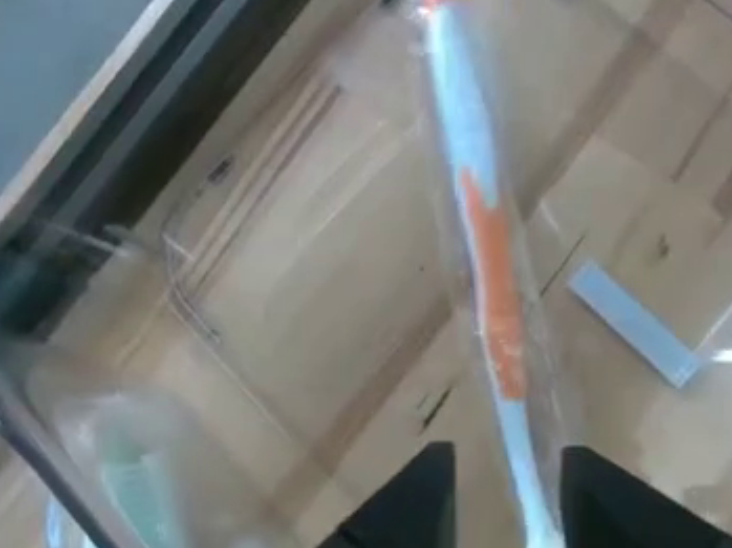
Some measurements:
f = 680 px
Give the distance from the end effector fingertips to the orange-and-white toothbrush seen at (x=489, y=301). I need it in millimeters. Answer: 77 millimeters in a straight line.
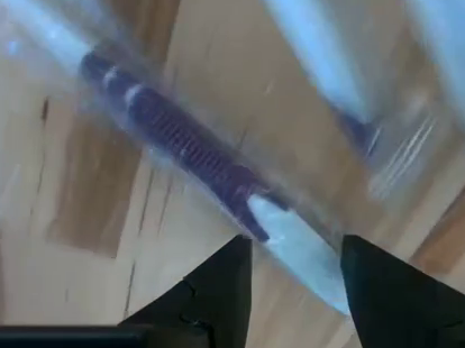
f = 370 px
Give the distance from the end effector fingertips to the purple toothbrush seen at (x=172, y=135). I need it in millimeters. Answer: 50 millimeters in a straight line.
